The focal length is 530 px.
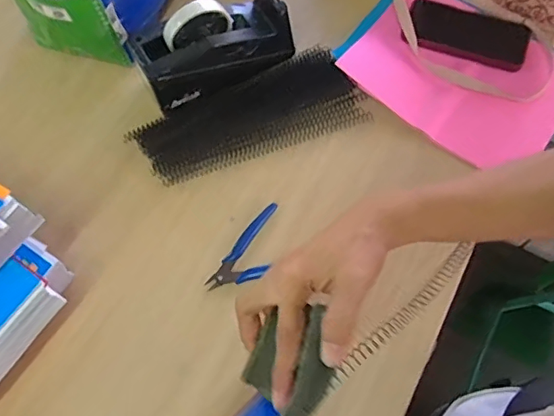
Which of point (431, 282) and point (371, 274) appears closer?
point (371, 274)

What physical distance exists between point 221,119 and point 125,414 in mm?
387

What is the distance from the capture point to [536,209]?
0.370 metres

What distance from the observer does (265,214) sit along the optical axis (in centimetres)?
64.5

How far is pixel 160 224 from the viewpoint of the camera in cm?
63.8

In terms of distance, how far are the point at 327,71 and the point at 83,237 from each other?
1.244 feet

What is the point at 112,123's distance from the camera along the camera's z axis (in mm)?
690

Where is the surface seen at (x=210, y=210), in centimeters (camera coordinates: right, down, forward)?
(-8.0, 0.1, 63.8)

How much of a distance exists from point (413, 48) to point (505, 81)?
0.131 meters

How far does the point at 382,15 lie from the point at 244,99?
0.235m

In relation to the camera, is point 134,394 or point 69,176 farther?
point 69,176

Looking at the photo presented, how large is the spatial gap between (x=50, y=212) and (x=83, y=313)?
0.136 meters

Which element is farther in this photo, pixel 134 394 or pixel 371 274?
pixel 134 394

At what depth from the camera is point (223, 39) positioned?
64.8cm

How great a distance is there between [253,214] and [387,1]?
0.373m

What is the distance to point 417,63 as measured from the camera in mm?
716

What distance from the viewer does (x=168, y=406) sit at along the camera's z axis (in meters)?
0.565

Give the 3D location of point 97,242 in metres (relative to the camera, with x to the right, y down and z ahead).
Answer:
(-0.215, 0.039, 0.638)

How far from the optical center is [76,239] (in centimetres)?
64.1

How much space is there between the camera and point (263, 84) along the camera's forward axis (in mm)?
724

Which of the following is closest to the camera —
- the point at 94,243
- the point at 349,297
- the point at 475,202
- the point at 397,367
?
the point at 349,297

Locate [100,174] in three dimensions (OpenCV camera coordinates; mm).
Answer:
(-223, -44, 669)

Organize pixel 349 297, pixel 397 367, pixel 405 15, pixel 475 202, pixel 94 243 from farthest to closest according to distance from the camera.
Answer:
pixel 405 15 → pixel 94 243 → pixel 397 367 → pixel 475 202 → pixel 349 297
